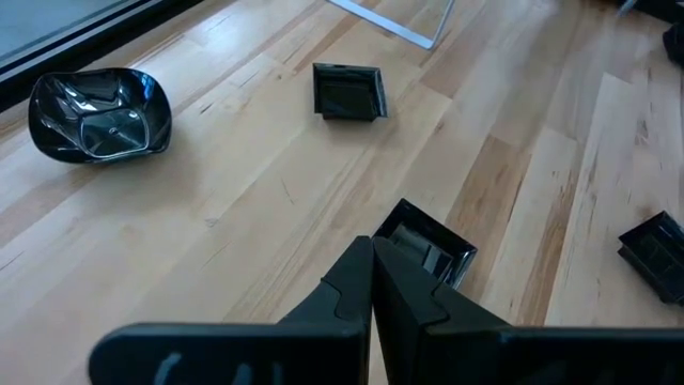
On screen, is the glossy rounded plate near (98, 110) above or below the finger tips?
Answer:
Above
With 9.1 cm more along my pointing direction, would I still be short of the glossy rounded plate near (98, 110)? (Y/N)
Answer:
Y
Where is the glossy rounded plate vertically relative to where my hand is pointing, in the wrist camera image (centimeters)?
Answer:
Up 2.8 cm
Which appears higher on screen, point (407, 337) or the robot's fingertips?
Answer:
The robot's fingertips
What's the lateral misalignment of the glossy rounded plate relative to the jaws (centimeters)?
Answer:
Left 18.7 cm
